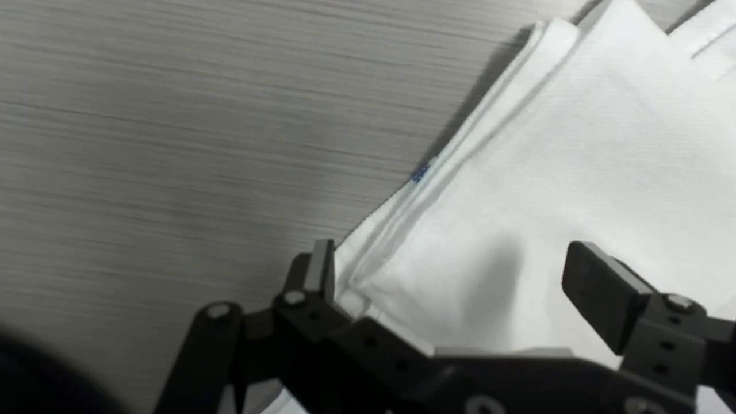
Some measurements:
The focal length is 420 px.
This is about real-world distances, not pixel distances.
What's the as-the-crow-flies distance from point x=206, y=319 to point x=123, y=71? No need to be exact. Say it as you would aloud.
Thirteen centimetres.
If I'm looking through this camera, how far away is point x=206, y=319? No need to be exact. Say it as you would aloud.
Ten centimetres.
Which is closer to the camera if you compare point x=711, y=100 and point x=149, y=245?
Point x=711, y=100.
How far would I have to move to get from point x=711, y=100 to point x=149, y=245 in a straight line? No need to be exact. Say it as you would aloud.
Twenty-five centimetres.
I need the actual distance from point x=455, y=244 to point x=497, y=365, not the on-screen one. No need to be exact. Say it as you would aloud.
Nine centimetres.
which one is more distant point x=497, y=365 or point x=455, y=244
Point x=455, y=244.
